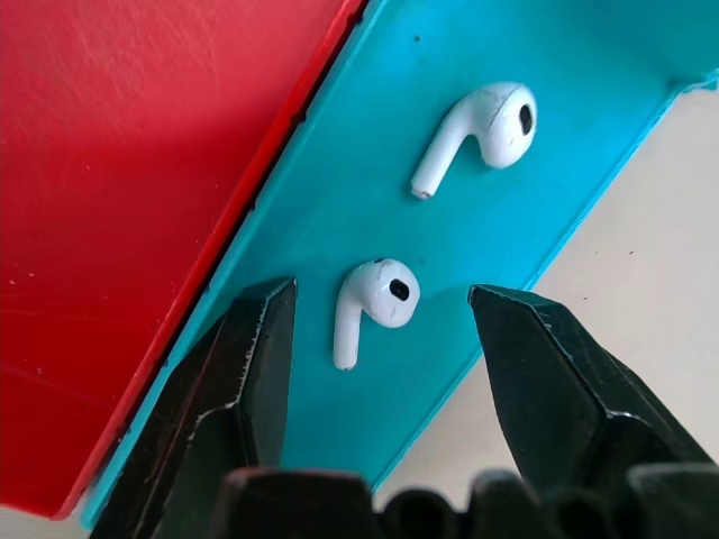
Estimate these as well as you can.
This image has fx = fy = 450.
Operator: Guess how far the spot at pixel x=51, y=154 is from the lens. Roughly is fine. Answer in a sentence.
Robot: The spot at pixel x=51, y=154 sits about 9 centimeters away.
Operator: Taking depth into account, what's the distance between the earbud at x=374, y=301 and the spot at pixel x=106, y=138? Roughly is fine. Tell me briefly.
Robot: About 6 centimeters, straight-line.
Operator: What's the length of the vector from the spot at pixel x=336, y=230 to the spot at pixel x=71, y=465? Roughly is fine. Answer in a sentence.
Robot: That's roughly 7 centimeters.
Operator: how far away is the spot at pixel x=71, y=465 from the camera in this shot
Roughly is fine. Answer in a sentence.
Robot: It's about 9 centimeters away.
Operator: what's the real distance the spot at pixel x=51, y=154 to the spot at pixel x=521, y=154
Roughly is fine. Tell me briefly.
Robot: Approximately 10 centimeters.
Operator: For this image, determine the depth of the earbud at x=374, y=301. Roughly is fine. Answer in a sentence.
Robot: The depth is 10 centimeters.
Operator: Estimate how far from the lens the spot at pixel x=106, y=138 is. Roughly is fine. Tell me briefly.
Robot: Somewhere near 9 centimeters.
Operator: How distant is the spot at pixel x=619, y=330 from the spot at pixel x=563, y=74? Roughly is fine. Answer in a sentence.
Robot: The distance is about 7 centimeters.
